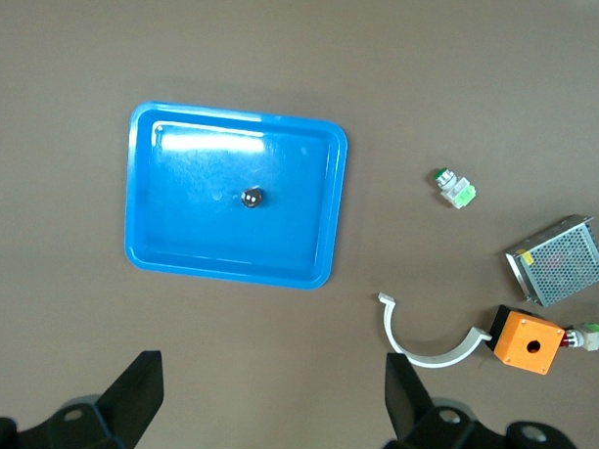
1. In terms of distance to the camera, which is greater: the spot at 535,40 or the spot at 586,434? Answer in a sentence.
The spot at 586,434 sits farther back.
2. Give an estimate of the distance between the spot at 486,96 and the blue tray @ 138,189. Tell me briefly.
Approximately 56.1 centimetres.
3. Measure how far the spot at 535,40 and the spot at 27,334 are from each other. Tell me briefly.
Straight line: 96.2 centimetres.
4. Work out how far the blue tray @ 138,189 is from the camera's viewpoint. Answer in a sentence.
It's 59.8 centimetres away.
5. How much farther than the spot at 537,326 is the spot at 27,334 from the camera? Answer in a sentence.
My estimate is 8.6 centimetres.
